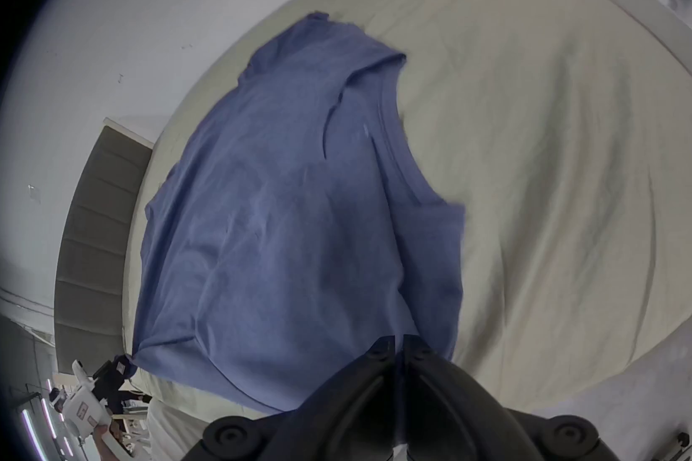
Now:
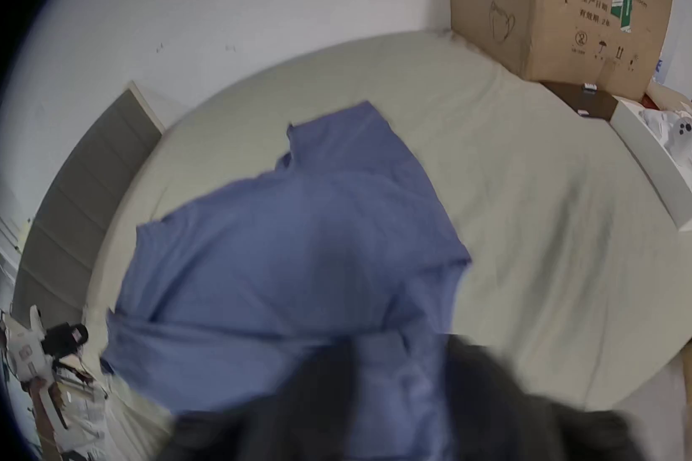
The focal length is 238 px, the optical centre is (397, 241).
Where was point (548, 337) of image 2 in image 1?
[574, 225]
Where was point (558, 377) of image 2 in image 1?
[600, 287]
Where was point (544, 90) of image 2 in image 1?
out of view
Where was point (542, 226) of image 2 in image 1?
[534, 83]
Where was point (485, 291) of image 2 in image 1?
[465, 172]
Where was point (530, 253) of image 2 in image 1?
[523, 114]
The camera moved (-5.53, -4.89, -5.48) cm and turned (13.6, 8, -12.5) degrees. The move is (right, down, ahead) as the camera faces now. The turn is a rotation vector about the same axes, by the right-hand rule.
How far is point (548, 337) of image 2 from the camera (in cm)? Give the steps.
In image 1: (574, 225)
Lens distortion: too large to triangulate
Depth by eye ≈ 18.2 cm
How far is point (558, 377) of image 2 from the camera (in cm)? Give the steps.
In image 1: (600, 287)
Lens distortion: too large to triangulate
Depth by eye ≈ 16.2 cm
